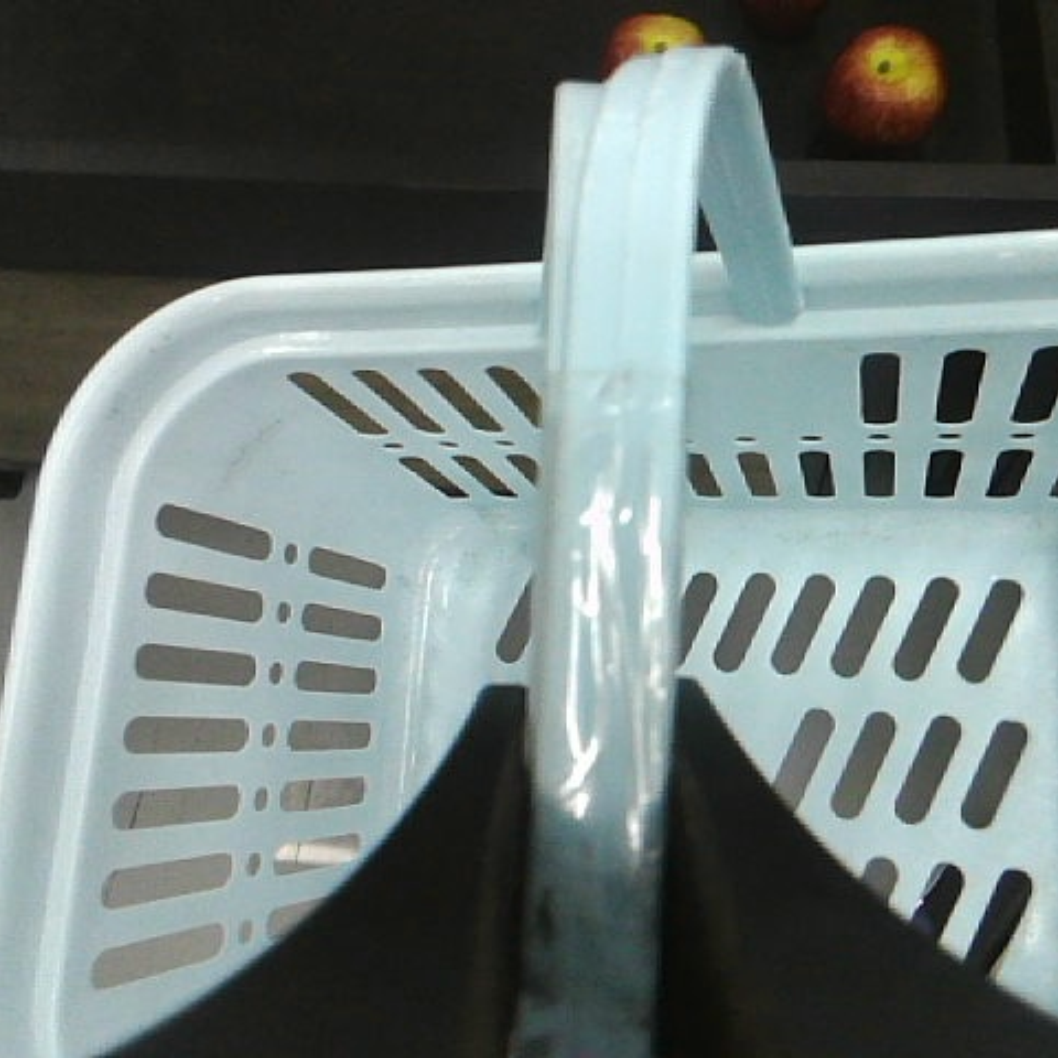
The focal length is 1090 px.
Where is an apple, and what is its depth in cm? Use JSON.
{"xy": [887, 87], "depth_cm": 64.5}
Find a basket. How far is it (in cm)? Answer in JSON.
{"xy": [995, 600], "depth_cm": 32.2}
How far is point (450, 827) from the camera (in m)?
0.086
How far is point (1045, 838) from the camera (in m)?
0.303
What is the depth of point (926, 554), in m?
0.328
